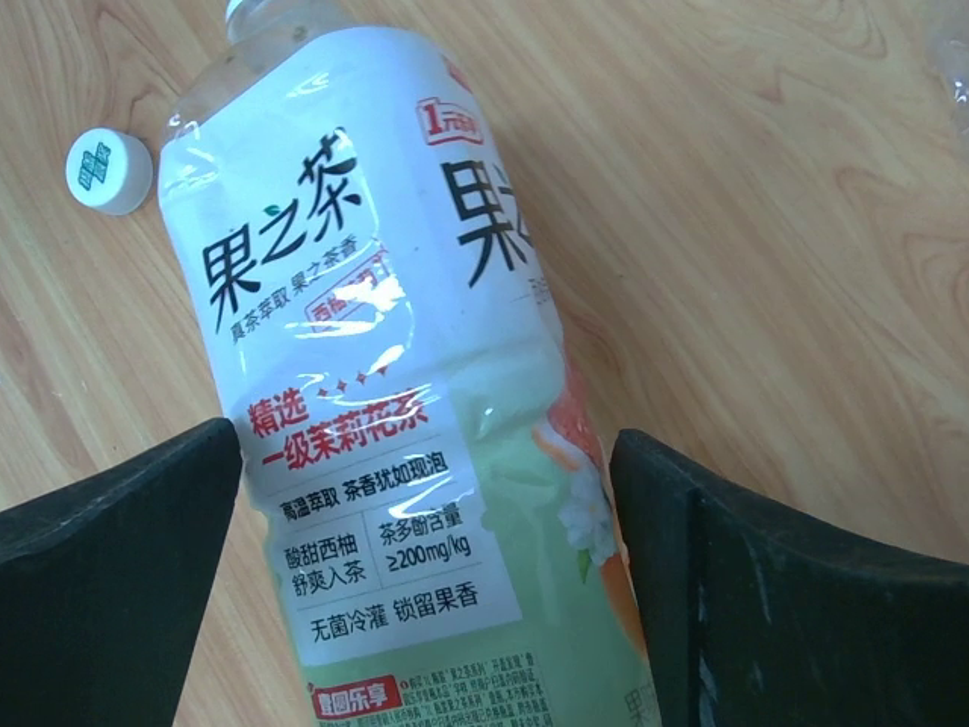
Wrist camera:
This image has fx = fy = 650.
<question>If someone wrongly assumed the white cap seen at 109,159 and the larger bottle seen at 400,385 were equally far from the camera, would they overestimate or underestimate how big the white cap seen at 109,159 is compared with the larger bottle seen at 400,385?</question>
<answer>underestimate</answer>
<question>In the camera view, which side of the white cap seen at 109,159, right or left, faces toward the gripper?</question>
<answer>right</answer>
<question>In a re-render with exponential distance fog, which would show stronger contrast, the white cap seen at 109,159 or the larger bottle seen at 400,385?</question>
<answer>the larger bottle</answer>
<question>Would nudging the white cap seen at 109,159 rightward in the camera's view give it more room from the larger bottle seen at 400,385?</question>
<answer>no</answer>
